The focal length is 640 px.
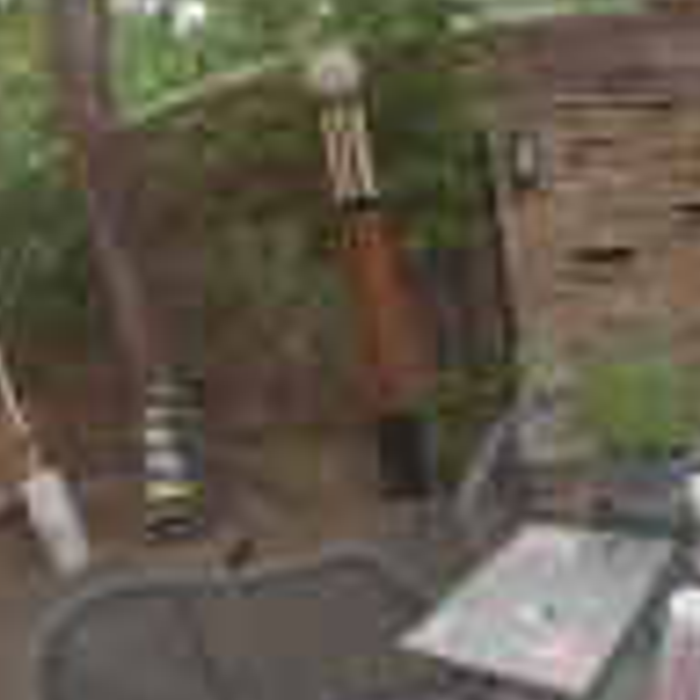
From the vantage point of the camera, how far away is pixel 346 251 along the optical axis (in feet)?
9.348

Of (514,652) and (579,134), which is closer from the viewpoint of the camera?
(514,652)

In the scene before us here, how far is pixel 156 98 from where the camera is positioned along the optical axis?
323.3 centimetres

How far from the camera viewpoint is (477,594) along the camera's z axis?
68.6 cm

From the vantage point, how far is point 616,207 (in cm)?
345.5

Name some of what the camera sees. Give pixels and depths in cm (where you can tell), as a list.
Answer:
- chair (353, 689)
- bottle (696, 667): 35.5 cm

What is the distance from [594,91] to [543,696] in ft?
12.040

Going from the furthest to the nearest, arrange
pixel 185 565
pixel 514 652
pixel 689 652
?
1. pixel 185 565
2. pixel 514 652
3. pixel 689 652

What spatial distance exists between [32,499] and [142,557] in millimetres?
646

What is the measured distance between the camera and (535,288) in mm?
3646

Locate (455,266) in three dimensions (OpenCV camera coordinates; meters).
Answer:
(0.584, -0.488, 3.578)

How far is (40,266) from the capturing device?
327.8cm

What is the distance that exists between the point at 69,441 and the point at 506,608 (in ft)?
12.096

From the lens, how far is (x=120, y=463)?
3711mm

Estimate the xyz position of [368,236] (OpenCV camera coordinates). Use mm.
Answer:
(70, -506, 2808)

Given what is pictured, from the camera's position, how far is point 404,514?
9.502 feet

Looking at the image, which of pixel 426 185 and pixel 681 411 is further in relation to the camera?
pixel 426 185

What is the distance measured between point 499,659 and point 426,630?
106 millimetres
